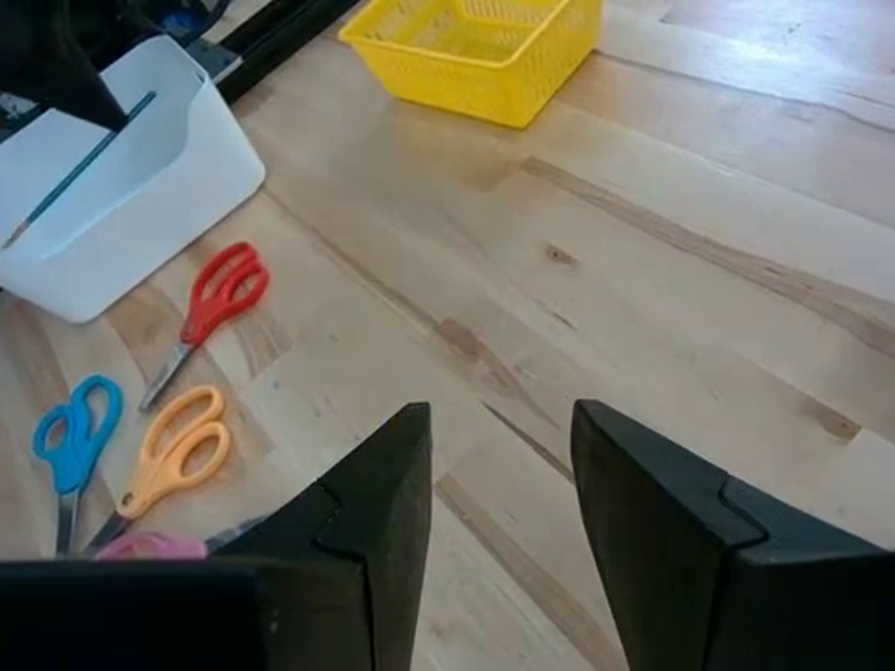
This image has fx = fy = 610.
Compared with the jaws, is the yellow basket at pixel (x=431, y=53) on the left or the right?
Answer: Left
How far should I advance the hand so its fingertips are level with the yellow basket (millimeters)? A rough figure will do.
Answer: Around 307 mm
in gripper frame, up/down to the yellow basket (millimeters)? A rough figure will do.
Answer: Up: 84 mm
